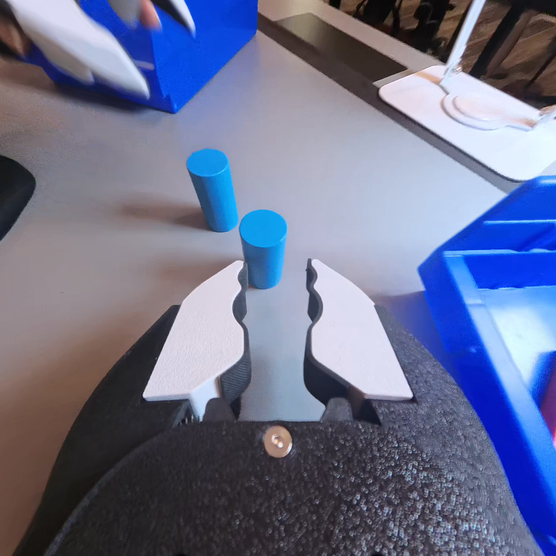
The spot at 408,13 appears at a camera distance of 2217 millimetres.
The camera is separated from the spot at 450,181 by 258 millimetres.
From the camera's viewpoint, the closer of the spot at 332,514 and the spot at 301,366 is the spot at 332,514.
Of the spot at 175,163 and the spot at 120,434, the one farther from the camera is the spot at 175,163.
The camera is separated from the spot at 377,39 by 417 millimetres.
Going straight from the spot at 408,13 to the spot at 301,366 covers 3514 millimetres.
